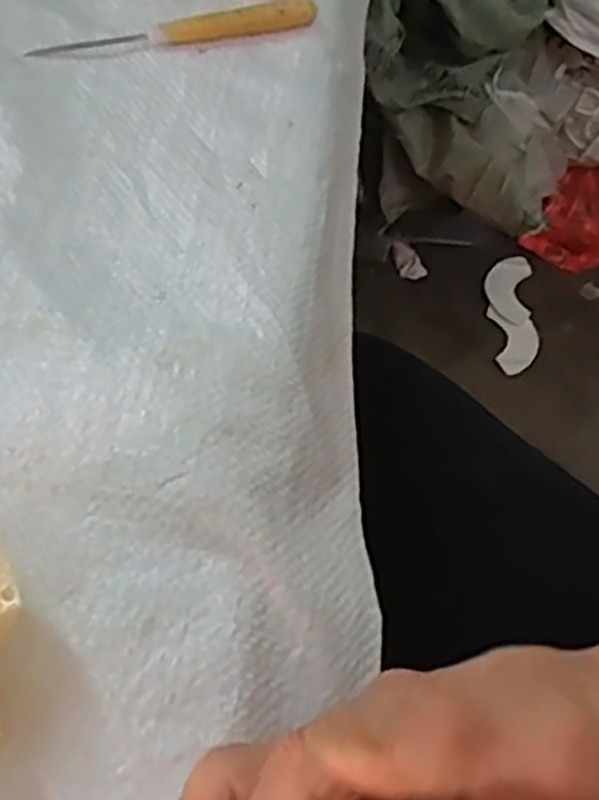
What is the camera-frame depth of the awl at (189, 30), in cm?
38.5
